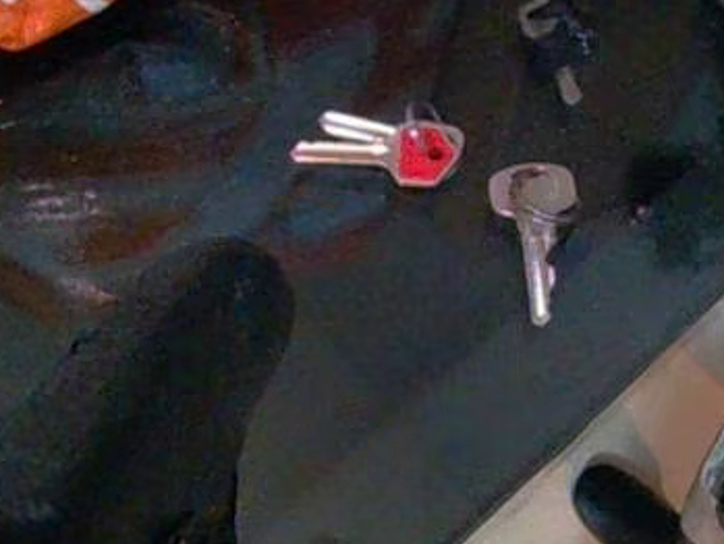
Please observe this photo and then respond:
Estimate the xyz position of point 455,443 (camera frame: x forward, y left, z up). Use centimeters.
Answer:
(23.3, -2.6, -4.7)

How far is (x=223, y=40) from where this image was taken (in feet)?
0.940

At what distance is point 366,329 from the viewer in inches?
9.68

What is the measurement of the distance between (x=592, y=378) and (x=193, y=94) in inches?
6.07

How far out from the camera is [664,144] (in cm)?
27.0

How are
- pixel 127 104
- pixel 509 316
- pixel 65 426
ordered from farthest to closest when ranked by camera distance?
pixel 127 104 > pixel 509 316 > pixel 65 426

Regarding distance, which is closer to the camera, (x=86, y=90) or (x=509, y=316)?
(x=509, y=316)

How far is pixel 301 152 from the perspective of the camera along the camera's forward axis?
0.865 ft

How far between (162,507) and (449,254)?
0.186 m

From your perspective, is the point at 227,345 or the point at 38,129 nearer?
the point at 227,345

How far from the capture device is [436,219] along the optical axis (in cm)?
25.9

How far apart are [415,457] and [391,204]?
77 millimetres

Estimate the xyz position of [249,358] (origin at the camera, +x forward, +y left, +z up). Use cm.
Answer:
(9.3, 1.2, -0.9)

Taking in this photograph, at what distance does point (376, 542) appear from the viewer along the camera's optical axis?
0.224 meters

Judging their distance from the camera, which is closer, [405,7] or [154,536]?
[154,536]

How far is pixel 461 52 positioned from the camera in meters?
0.284

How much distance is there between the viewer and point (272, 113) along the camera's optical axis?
275 mm

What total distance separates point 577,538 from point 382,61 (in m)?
0.615

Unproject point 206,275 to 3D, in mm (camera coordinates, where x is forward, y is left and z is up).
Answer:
(89, 16, 0)

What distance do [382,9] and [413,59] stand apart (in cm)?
2.4

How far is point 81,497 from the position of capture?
65mm

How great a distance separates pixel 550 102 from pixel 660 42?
5.2cm

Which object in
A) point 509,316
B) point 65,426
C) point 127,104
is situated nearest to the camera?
point 65,426
